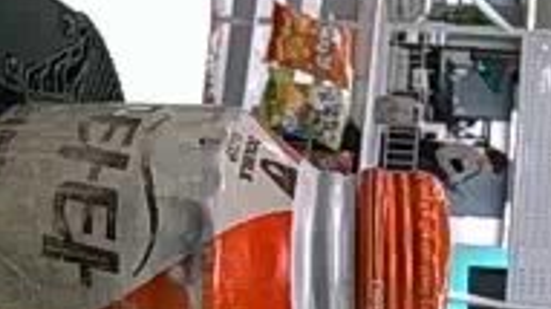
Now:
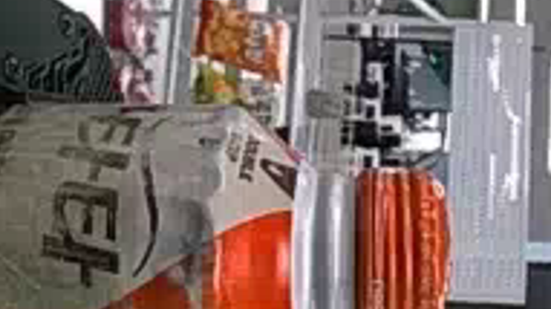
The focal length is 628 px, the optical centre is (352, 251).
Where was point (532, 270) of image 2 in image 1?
out of view
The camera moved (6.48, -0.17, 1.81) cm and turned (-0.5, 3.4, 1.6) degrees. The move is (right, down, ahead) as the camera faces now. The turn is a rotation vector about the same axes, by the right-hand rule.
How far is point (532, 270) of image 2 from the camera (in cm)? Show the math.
Match in image 1: out of view, so can't triangulate
Depth ≈ 158.0 cm
